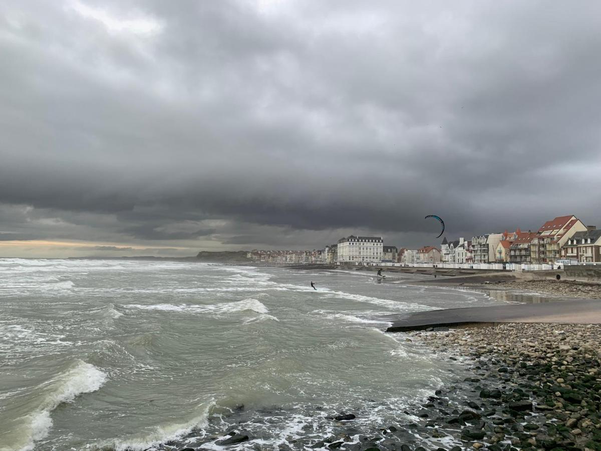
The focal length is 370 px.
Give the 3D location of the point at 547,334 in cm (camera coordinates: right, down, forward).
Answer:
(856, 379, 1276)

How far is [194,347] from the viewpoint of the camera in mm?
12922

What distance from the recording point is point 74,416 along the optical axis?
287 inches

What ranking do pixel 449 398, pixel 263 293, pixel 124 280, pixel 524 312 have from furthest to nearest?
pixel 124 280
pixel 263 293
pixel 524 312
pixel 449 398

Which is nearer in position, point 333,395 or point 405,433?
point 405,433

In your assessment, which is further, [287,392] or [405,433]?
[287,392]

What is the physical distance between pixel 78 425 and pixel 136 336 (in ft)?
23.1

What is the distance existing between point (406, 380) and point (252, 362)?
4430mm

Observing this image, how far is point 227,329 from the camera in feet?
52.3

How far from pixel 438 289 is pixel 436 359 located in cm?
3032

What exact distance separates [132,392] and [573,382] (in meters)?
9.81

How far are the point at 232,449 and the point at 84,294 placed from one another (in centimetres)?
2717

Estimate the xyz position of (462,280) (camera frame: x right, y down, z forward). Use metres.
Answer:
(22.58, 7.74, 51.53)

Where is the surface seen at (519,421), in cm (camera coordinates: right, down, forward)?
(385, 345, 648)

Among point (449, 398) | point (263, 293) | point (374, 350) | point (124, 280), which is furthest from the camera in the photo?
point (124, 280)

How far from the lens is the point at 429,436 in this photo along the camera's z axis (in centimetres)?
623

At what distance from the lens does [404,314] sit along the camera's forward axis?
19.7m

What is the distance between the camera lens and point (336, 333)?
15.0 metres

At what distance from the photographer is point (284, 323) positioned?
1748cm

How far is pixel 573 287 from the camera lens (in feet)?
119

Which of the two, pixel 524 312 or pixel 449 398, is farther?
pixel 524 312

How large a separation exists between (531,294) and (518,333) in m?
21.6

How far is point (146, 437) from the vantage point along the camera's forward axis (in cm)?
633
